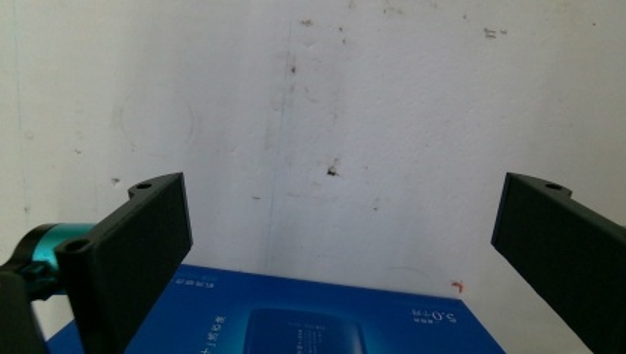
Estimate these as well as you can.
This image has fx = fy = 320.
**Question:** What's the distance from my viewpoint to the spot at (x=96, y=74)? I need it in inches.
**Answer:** 8.5

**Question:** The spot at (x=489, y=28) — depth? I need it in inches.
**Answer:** 8.6

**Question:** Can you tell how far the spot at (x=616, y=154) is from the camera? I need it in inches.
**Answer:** 9.4

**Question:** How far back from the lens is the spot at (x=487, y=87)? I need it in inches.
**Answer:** 8.9

